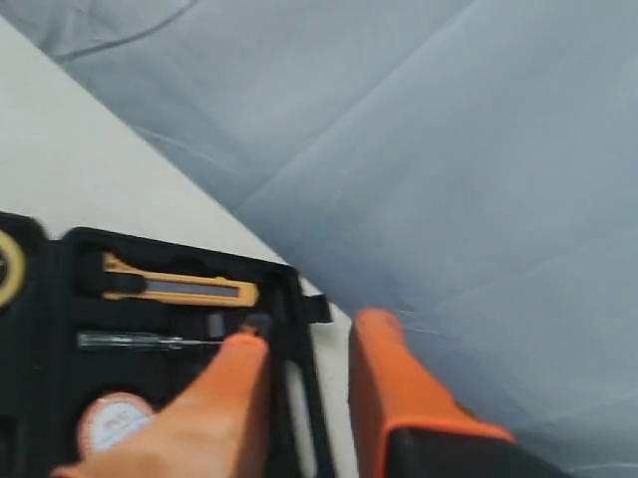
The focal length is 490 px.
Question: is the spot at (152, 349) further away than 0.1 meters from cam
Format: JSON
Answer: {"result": true}

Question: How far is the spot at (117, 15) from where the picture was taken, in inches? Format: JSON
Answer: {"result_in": 20.4}

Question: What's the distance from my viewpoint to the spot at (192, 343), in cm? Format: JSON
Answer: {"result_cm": 37.5}

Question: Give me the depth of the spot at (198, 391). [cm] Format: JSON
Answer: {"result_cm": 8.1}

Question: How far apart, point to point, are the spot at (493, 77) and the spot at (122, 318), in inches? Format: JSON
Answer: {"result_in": 14.0}

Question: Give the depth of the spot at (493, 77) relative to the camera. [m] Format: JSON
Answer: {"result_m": 0.426}

